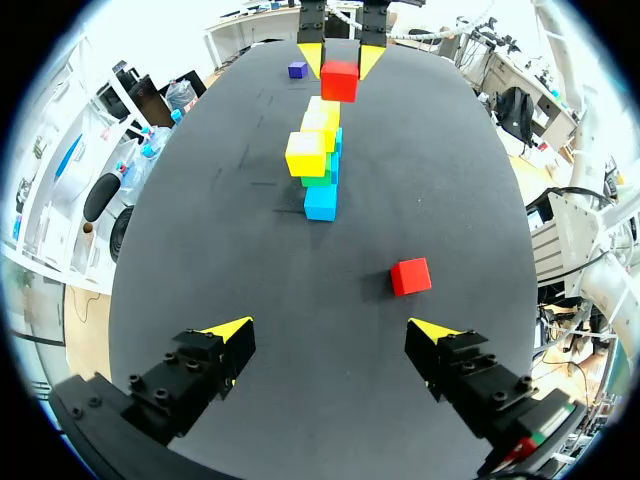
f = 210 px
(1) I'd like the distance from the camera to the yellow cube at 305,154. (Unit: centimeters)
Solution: around 15.7 centimeters
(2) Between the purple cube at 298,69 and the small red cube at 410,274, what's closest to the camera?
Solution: the small red cube
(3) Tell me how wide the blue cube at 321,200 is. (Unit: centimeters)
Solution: around 3.2 centimeters
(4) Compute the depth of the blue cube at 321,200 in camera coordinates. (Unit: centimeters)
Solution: around 20.8 centimeters
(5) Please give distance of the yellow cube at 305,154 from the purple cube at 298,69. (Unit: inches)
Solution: around 13.0 inches
